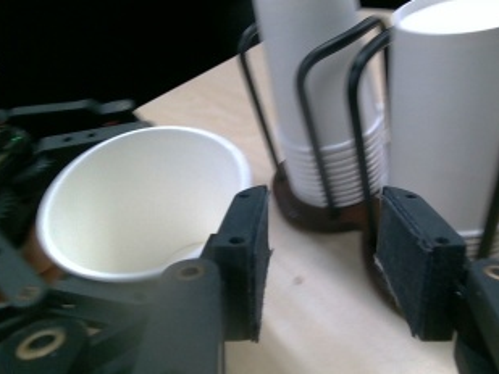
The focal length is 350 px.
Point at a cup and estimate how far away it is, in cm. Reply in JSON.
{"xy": [138, 210], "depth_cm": 16.5}
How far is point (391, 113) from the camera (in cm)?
16.2
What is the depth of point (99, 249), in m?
0.15
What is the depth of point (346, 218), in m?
0.24
